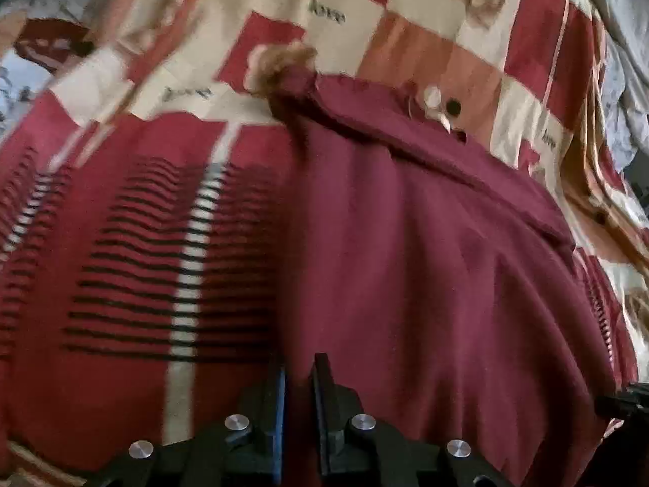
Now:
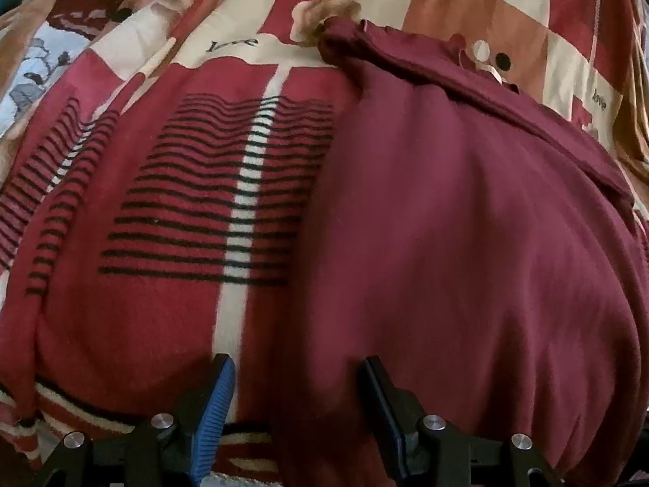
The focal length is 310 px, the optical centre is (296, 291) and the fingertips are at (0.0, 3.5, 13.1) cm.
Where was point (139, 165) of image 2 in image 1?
[93, 237]
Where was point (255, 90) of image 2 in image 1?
[204, 153]
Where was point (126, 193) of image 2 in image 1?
[81, 268]
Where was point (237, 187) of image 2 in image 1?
[183, 267]
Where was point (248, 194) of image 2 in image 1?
[193, 273]
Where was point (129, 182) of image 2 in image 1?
[83, 254]
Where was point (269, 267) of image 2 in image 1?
[213, 349]
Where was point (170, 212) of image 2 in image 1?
[121, 293]
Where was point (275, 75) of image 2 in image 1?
[224, 135]
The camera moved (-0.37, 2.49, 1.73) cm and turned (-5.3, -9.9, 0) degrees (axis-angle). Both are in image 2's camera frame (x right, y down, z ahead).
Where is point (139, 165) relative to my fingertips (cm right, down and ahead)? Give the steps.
In image 1: (93, 237)
Lens distortion: too large to triangulate
Estimated depth ≈ 14.7 cm
Right of the camera ≈ -8.8 cm
Down from the camera ≈ -7.0 cm
From the fingertips = (right, down, depth) - fingertips = (-8.8, -7.0, 14.7) - (0.0, 3.5, 13.1) = (-8.8, -10.5, 1.6) cm
Between the fingers? no
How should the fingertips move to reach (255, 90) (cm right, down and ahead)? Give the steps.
In image 1: (204, 153)
Lens distortion: too large to triangulate
Estimated depth ≈ 19.4 cm
Right of the camera ≈ -3.0 cm
Down from the camera ≈ -14.9 cm
From the fingertips = (right, down, depth) - fingertips = (-3.0, -14.9, 19.4) - (0.0, 3.5, 13.1) = (-3.0, -18.4, 6.3) cm
Between the fingers? no
